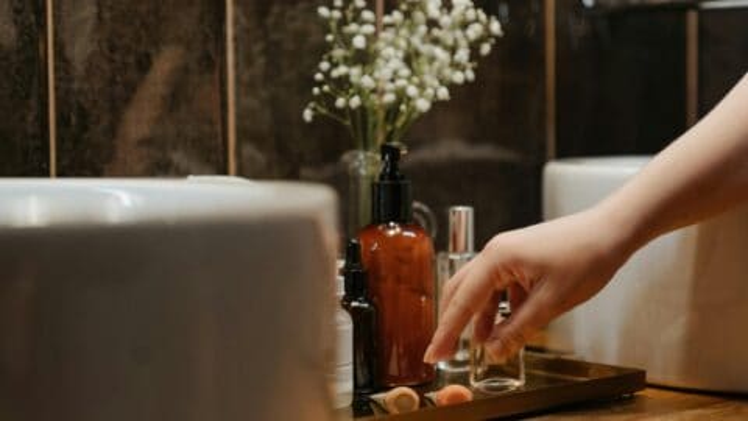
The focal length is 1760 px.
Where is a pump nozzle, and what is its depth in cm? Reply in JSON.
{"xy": [391, 189], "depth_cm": 145.9}
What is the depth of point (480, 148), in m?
1.890
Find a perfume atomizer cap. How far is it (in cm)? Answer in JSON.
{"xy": [460, 229], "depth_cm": 154.5}
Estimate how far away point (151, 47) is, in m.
1.588
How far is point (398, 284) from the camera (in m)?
1.463
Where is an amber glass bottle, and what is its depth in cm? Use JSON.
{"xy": [399, 279], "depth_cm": 146.3}
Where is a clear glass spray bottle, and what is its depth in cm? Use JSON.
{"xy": [449, 268], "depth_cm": 156.5}
